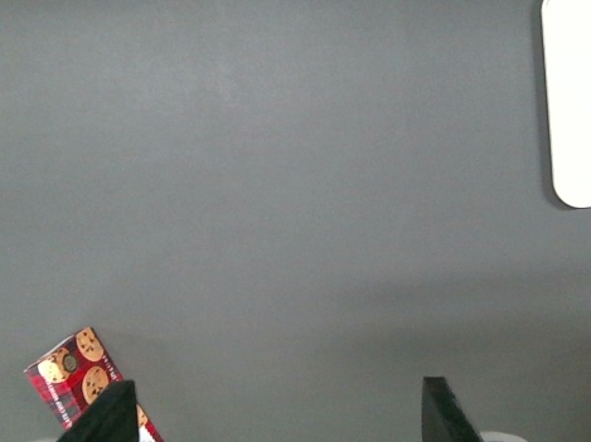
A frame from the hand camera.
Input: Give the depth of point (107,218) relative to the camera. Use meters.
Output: Roughly 0.620 m.
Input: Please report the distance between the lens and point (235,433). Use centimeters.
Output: I'd estimate 65.3 cm.
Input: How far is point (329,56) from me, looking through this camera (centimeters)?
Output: Roughly 57.7 cm from the viewpoint.
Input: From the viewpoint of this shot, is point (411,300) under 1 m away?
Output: yes
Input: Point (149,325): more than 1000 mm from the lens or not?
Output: no
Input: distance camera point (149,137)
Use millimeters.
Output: Around 603 mm.
